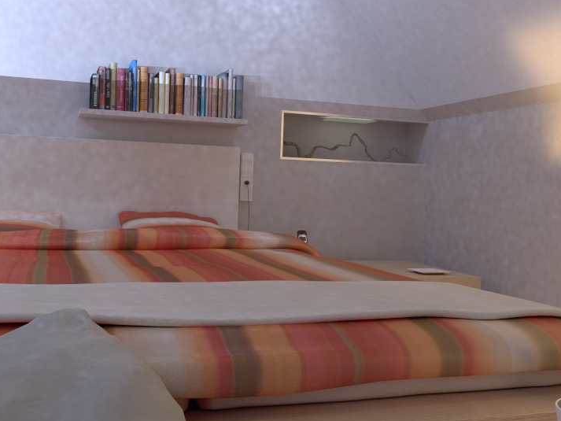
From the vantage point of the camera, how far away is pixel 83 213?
3813mm

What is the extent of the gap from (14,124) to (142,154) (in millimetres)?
691

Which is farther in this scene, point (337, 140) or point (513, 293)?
point (337, 140)

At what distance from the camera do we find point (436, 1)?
11.9 feet

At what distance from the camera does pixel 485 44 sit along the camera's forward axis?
11.7 ft

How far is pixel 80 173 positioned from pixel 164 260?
1.55 m

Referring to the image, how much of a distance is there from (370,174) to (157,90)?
1471 mm

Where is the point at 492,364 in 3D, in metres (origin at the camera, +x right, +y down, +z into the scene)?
(0.40, 0.29, 1.33)

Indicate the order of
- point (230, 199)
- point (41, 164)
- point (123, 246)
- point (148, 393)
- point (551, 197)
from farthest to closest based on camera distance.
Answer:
1. point (230, 199)
2. point (41, 164)
3. point (551, 197)
4. point (123, 246)
5. point (148, 393)

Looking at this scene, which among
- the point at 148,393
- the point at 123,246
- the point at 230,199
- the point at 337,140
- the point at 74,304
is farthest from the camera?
the point at 337,140

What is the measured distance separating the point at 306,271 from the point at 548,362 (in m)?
0.93

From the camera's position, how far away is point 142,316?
125 centimetres

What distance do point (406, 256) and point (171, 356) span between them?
3.58 meters

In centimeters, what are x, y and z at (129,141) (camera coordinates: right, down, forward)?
(-84, -38, 388)

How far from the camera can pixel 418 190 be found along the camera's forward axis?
15.1ft

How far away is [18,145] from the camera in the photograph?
3.69 m

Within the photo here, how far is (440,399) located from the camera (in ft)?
4.34

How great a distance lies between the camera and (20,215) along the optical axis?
3.66 meters

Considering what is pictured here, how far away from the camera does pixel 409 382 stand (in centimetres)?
131

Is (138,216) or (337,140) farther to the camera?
(337,140)

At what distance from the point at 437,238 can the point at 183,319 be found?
3.41m

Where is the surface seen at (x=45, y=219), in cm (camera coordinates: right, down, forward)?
(-124, 5, 369)

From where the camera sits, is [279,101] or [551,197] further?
[279,101]
